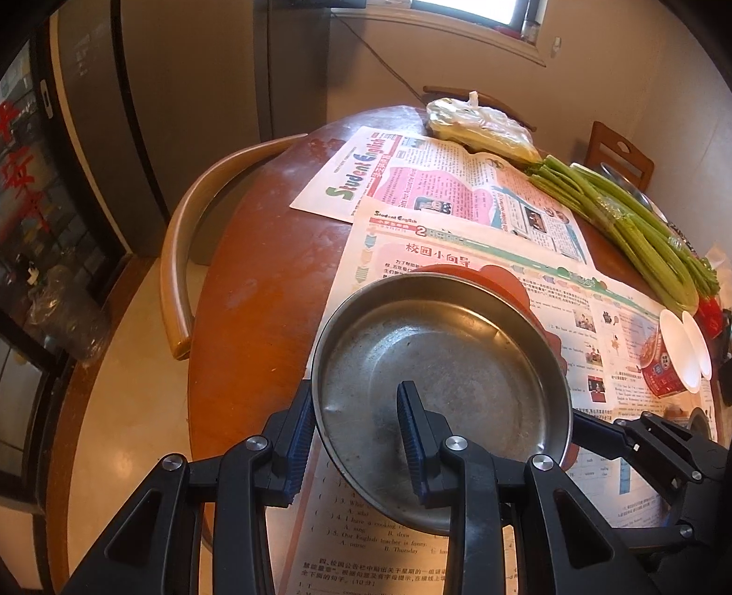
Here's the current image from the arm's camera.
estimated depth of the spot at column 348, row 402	126mm.
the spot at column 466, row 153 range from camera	412mm.
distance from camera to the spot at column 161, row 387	845mm.
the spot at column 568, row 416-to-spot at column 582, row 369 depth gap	92mm.
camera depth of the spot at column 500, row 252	275mm.
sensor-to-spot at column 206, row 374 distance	173mm.
